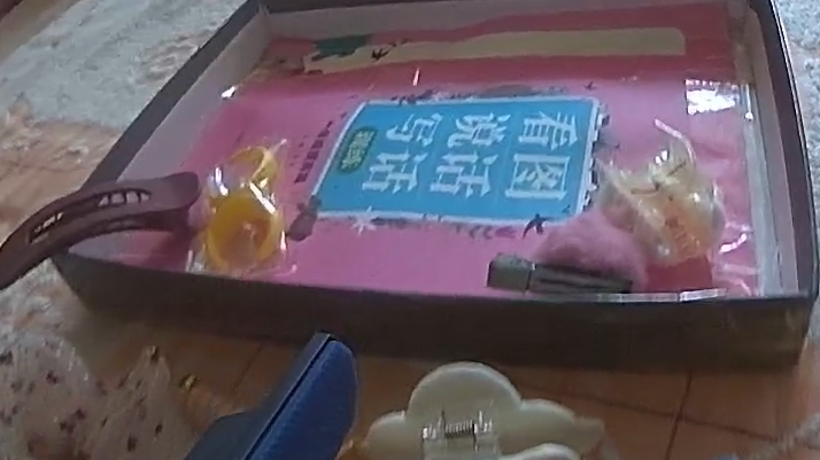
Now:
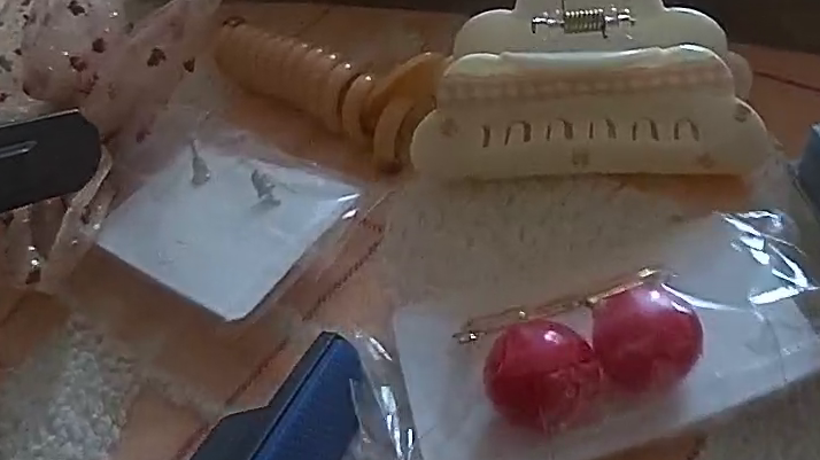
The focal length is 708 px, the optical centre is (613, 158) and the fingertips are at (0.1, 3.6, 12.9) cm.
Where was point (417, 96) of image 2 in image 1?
out of view
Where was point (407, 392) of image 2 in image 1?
out of view
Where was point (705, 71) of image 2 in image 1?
out of view
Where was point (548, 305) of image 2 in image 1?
out of view
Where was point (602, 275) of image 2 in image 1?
out of view
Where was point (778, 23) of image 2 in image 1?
[628, 360]
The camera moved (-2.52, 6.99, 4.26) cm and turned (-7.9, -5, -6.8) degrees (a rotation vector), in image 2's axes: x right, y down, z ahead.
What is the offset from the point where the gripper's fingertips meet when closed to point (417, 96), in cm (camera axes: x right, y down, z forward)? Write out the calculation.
Same point in image 1: out of view, so can't triangulate
Estimated depth ~ 15.4 cm
Right of the camera = (x - centre x) * depth / focal length = (417 - 613) * 15.4 / 708 = -4.3 cm
Down from the camera = (y - centre y) * depth / focal length = (96 - 158) * 15.4 / 708 = -1.3 cm
Offset = (right, down, depth) - fingertips = (-4.3, -1.3, 15.4) - (0.1, 3.6, 12.9) = (-4.4, -4.9, 2.5) cm
Between the fingers? no
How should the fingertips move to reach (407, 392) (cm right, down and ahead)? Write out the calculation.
Same point in image 1: out of view, so can't triangulate
Estimated depth ~ 11.2 cm
Right of the camera ~ -3.5 cm
Down from the camera ~ 4.0 cm
Offset = (right, down, depth) - fingertips = (-3.5, 4.0, 11.2) - (0.1, 3.6, 12.9) = (-3.6, 0.4, -1.7) cm
Between the fingers? maybe
